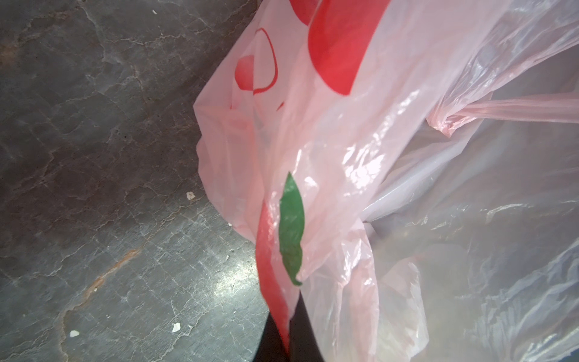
how far between the spot at pixel <200, 30> and the spot at pixel <77, 22>
A) 4.4 cm B) 9.1 cm
Answer: B
In this picture, how far from the camera is the spot at pixel <164, 124>?
A) 17.7 cm B) 8.2 cm C) 38.2 cm
Answer: A
Looking at this photo, what's the depth of the spot at pixel <301, 336>?
A) 3.7 cm B) 6.3 cm
Answer: B
Which lies at the greater depth: the spot at pixel <77, 22> or the spot at pixel <467, 136>?
A) the spot at pixel <77, 22> B) the spot at pixel <467, 136>
Answer: B
Depth reading at the spot at pixel <124, 342>?
A) 37.2 cm B) 53.4 cm C) 18.1 cm D) 26.0 cm
Answer: C
